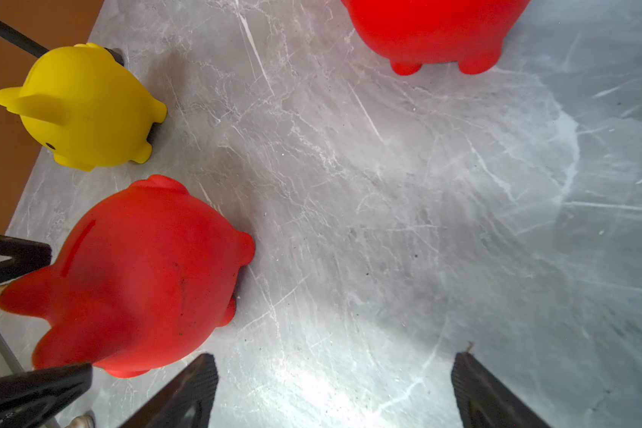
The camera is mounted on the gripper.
Q: What is the fingertip distance to the red piggy bank @ 131,296?
A: 12.4 centimeters
Q: Shift needed to aim at the yellow piggy bank @ 88,109, excluding any forward motion?
A: left: 24.2 centimeters, up: 6.8 centimeters
Q: How much does the wrist need to advance for the fingertips to be even with the yellow piggy bank @ 88,109?
A: 20.3 centimeters
